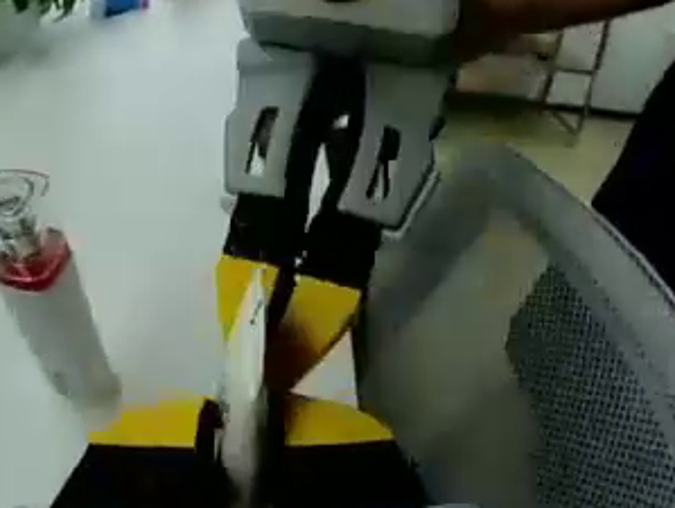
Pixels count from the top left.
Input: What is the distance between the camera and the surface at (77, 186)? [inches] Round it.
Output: It's roughly 18 in from the lens.
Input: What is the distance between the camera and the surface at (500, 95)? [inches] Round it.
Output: It's roughly 100 in from the lens.
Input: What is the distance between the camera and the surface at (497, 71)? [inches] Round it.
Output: It's roughly 96 in from the lens.
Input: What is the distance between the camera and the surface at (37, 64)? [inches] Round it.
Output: It's roughly 28 in from the lens.
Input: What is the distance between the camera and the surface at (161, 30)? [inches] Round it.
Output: It's roughly 35 in from the lens.
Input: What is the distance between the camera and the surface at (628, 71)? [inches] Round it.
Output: It's roughly 97 in from the lens.
